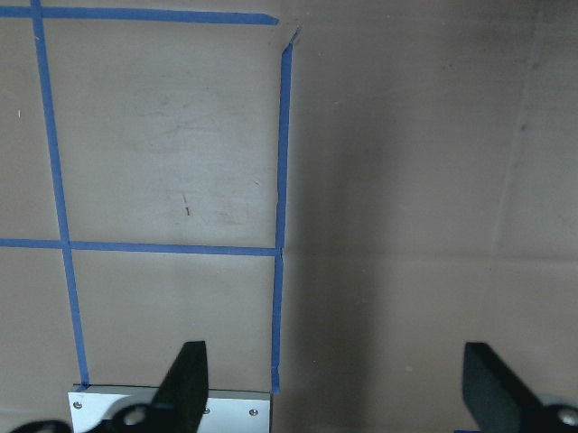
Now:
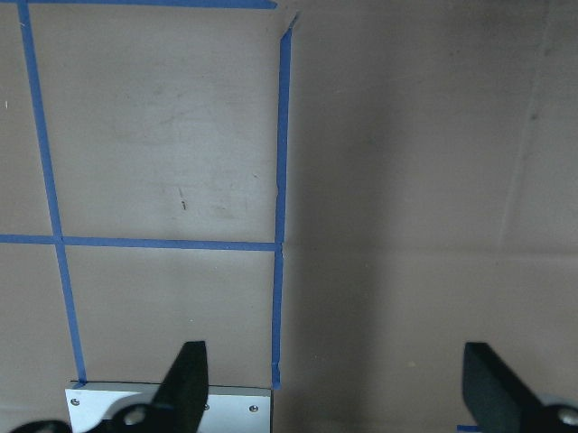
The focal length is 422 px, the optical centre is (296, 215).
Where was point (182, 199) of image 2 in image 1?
[186, 205]
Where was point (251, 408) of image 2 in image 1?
[251, 412]
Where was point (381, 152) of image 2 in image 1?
[378, 160]
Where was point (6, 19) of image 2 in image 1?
[22, 33]
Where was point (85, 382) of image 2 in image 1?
[88, 385]
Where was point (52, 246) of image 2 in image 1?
[59, 251]
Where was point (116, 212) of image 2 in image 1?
[121, 217]
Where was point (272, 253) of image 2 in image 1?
[272, 258]
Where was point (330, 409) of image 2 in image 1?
[329, 413]
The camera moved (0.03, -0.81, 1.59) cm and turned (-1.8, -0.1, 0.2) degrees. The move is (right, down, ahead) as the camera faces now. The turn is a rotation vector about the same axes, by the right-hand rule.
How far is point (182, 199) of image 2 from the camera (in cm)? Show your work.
Same point in image 1: (186, 205)
Lens distortion: small
Without the rotation = (186, 205) rotated by (1.8, 0.1, -0.2) degrees = (187, 192)
Disparity in y = 192 - 199 = -7 px, too small to triangulate
Estimated depth: about 44.1 cm
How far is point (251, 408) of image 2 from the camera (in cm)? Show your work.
Same point in image 1: (251, 412)
Lens distortion: small
Without the rotation = (251, 412) rotated by (1.8, 0.1, -0.2) degrees = (253, 396)
Disparity in y = 396 - 408 = -12 px
Pixels from centre = 396 - 215 = 181 px
Depth = (focal length * move down - pixels from centre * move ahead) / disparity = (422 * (-0.81) - 181 * 1.59) / (-12) = (-341.82 - 287.79) / (-12) = -629.61 / (-12) = 52.5 cm
